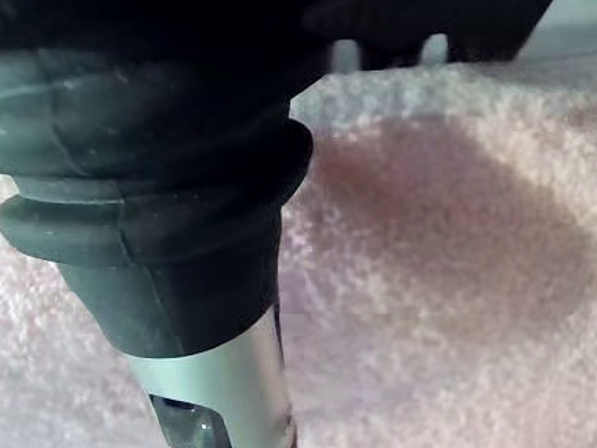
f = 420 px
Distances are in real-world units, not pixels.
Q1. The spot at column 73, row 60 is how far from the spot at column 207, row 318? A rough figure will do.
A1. 4 cm.

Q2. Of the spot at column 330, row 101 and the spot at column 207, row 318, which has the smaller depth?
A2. The spot at column 207, row 318.

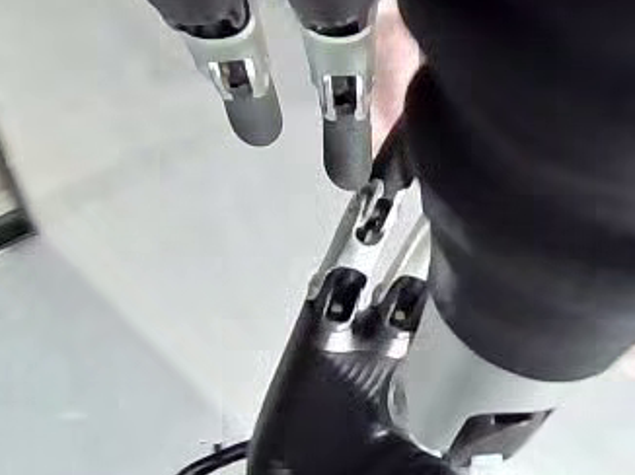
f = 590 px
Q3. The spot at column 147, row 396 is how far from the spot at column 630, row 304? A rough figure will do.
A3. 89 cm.

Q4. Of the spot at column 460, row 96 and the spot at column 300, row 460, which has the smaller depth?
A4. The spot at column 460, row 96.

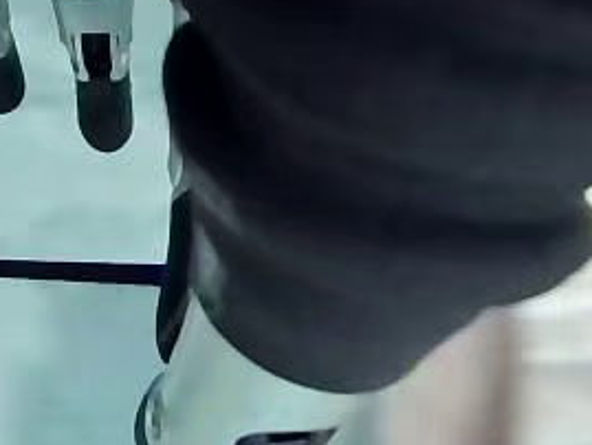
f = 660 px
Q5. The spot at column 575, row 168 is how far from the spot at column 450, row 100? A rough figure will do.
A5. 2 cm.

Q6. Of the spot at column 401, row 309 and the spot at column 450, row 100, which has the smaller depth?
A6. The spot at column 450, row 100.

